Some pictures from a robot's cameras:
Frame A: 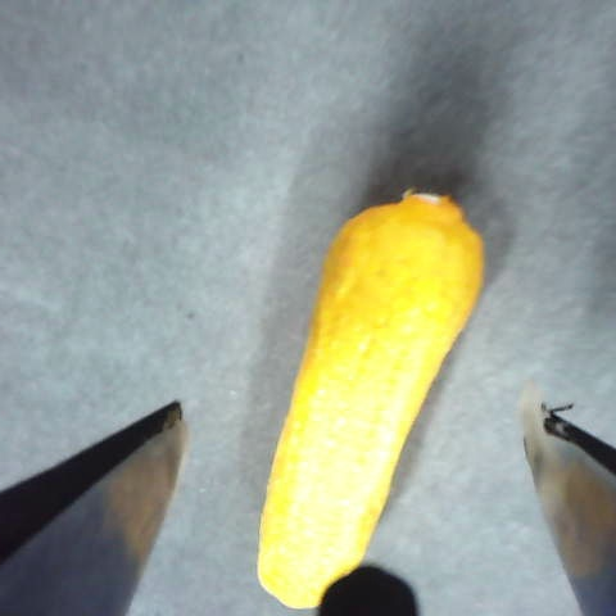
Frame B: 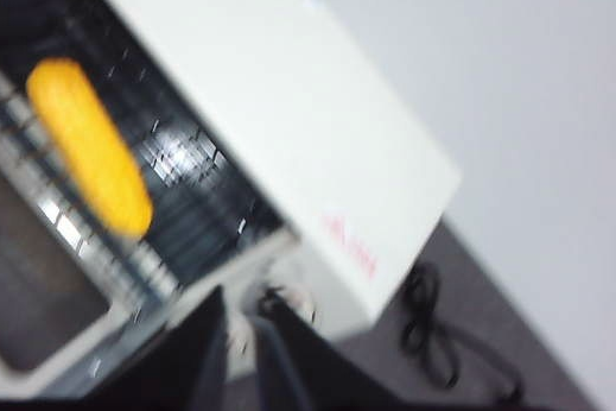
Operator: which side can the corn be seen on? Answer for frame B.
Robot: Left.
